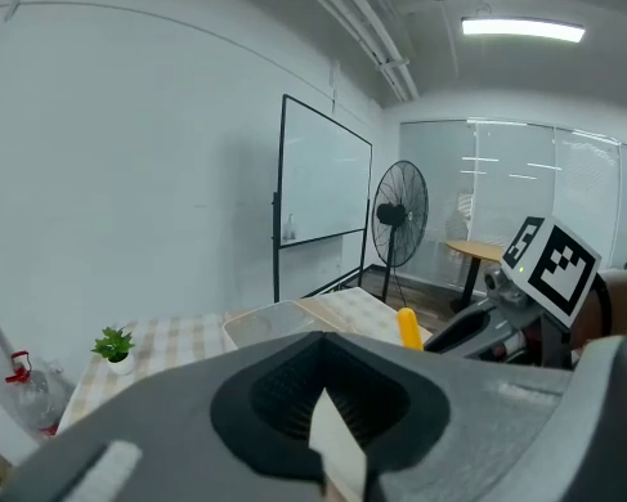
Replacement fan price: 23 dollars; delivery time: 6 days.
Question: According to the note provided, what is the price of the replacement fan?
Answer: 23 dollars

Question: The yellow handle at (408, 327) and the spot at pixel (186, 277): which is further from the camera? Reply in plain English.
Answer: Seen from the camera, of the yellow handle at (408, 327) and the spot at pixel (186, 277) the further one is the spot at pixel (186, 277).

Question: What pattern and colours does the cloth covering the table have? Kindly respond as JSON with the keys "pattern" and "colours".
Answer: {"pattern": "checkered", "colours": ["beige", "white"]}

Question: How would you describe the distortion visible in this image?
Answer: Wide-angle, fisheye-like distortion

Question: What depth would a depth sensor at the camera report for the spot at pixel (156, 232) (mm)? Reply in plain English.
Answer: The estimated depth of the spot at pixel (156, 232) from the camera is 837 millimetres.

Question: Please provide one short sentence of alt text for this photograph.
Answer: A wide-angle gripper camera view shows a table, a whiteboard and a standing fan in a white-walled room.

